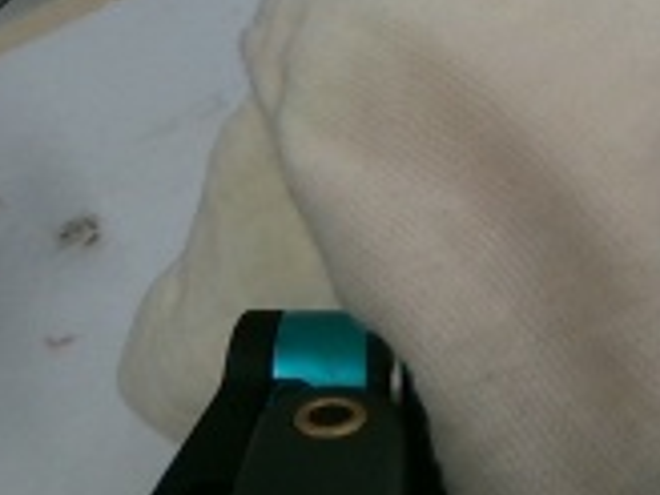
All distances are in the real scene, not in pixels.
Straight-line distance, point 356,327 to point 444,191: 18 mm.
The camera sees point 460,231 at a depth of 80 mm.
The distance between the camera and point 356,327 comes out to 90 mm.
How much farther point 175,183 is than point 364,376 from the camera: 265 mm.
Point 444,191 has a depth from the camera of 81 mm.
Point 275,364 sits 88 mm from the camera.
